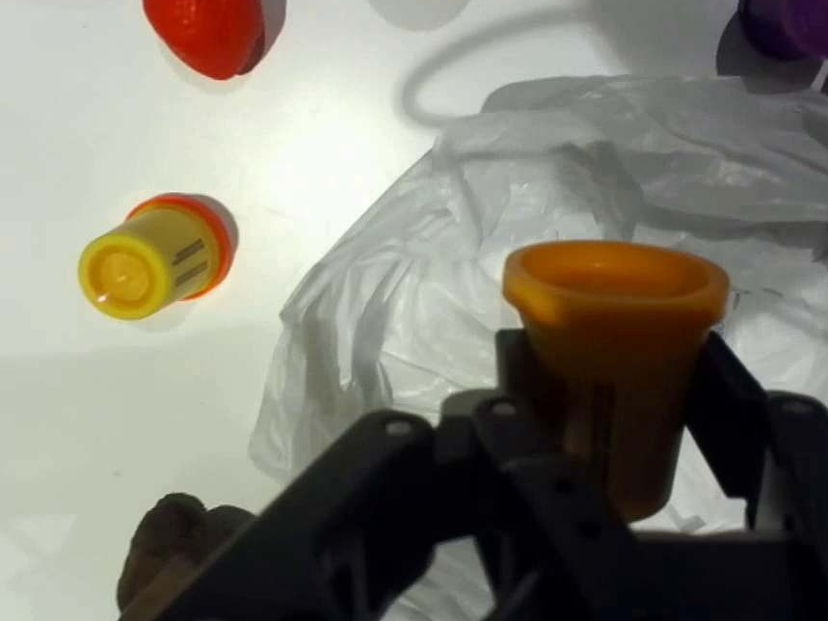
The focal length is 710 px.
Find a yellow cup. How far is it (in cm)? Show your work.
Location: (158, 258)
Edge pixels: (85, 292), (223, 223)
Span in the image = sqrt((223 - 85)**2 + (292 - 223)**2) = 154 px
Real span ~ 6.7 cm
Distance = focal length * real span / span in the image = 710 * 6.7 / 154 = 30.9 cm
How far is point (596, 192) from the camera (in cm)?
28.4
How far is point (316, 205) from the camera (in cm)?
33.5
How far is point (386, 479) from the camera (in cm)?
10.6
